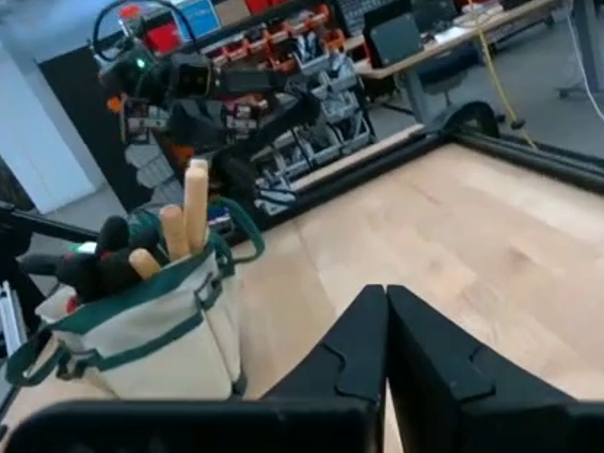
Determine whether the spot at pixel column 163, row 239 is located at a distance greater than 1 metre from the camera. Answer yes or no.

No

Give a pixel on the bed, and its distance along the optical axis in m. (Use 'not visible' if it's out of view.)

not visible

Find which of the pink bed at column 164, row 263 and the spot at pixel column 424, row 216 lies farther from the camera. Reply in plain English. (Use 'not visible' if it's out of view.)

not visible

Who's farther from the camera here, the bag at column 137, row 328 or the spot at pixel column 255, row 41? Reply in plain English. (Use 'not visible' if it's out of view.)

I think the spot at pixel column 255, row 41.

